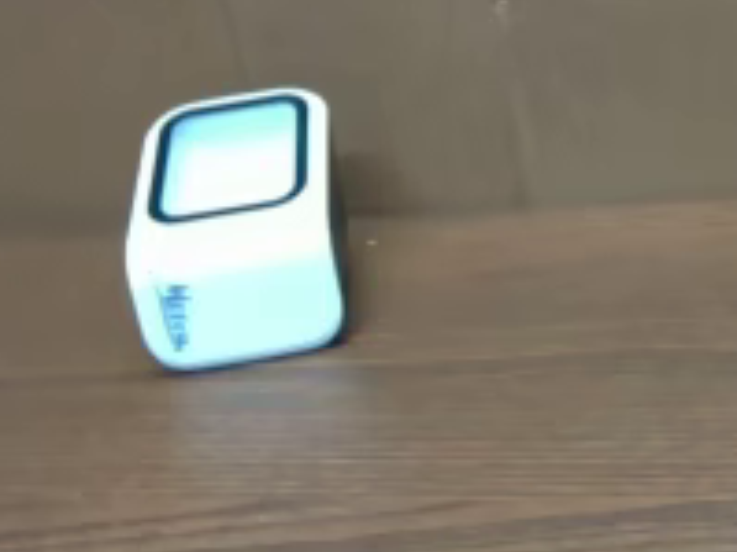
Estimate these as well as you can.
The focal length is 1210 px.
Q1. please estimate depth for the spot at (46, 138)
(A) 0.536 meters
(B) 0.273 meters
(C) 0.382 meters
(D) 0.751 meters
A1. D

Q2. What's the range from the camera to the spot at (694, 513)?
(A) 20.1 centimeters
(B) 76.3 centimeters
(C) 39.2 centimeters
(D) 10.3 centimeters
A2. C

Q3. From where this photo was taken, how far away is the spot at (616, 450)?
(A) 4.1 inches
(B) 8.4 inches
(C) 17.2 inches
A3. C

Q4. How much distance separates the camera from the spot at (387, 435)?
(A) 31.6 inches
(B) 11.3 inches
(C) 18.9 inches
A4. C

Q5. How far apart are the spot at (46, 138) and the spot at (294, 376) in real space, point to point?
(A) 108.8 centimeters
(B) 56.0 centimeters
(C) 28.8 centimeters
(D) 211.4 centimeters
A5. C

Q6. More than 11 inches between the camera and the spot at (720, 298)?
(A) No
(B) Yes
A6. B

